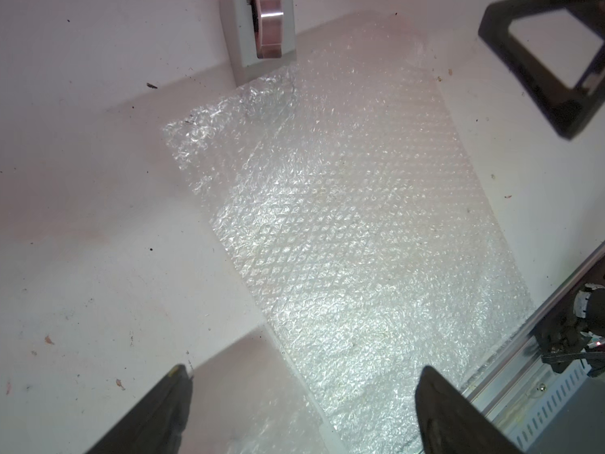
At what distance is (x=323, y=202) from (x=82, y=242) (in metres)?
0.214

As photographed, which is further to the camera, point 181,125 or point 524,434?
point 524,434

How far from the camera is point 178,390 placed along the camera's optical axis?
8.6cm

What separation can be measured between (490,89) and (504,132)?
0.055m

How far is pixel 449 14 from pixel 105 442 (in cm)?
46.0

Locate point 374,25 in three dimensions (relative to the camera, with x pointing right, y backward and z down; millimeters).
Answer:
(81, -304, -210)

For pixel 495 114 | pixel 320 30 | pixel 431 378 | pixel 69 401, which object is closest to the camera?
pixel 431 378

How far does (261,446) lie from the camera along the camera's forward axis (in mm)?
258

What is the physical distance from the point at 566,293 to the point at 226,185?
48.1 centimetres

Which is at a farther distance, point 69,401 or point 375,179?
point 375,179

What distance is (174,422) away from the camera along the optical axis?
84 mm

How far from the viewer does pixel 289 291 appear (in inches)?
10.61

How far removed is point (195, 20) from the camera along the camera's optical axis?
247mm

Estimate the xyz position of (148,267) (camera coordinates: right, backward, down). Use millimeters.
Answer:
(-133, -232, 33)

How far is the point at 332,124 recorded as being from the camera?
0.939 ft

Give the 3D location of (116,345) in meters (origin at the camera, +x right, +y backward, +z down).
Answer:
(-0.156, -0.224, 0.093)

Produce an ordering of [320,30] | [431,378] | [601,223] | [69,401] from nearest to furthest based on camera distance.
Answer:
1. [431,378]
2. [69,401]
3. [320,30]
4. [601,223]

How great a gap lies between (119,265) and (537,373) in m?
0.516

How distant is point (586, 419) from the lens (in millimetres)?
395

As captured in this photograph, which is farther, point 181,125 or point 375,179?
point 375,179

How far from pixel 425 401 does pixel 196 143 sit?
242 millimetres

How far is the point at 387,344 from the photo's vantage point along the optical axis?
0.992 ft

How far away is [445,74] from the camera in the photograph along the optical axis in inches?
13.09
